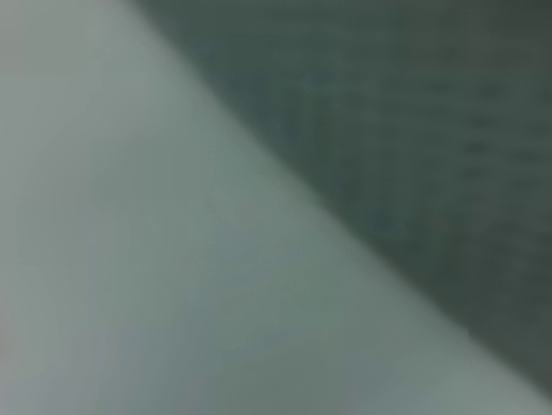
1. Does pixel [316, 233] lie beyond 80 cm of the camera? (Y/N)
N.
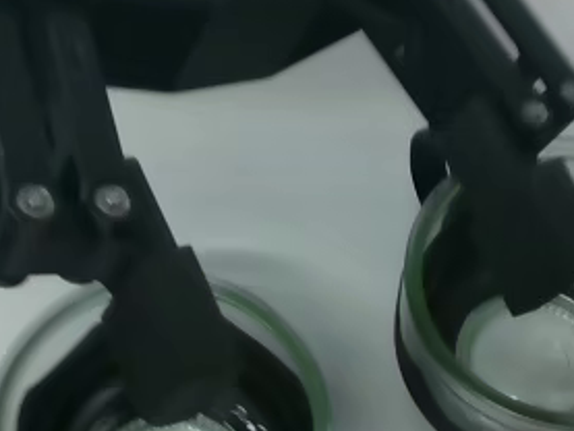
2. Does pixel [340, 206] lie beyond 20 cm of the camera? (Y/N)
Y.
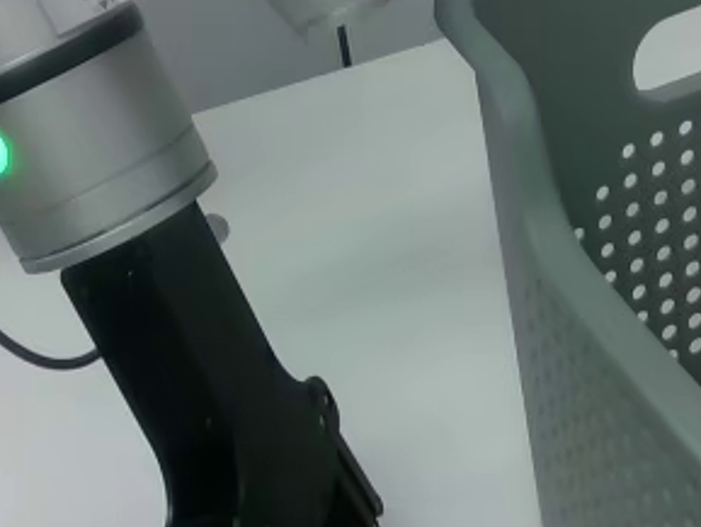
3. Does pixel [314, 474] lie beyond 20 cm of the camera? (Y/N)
Y.
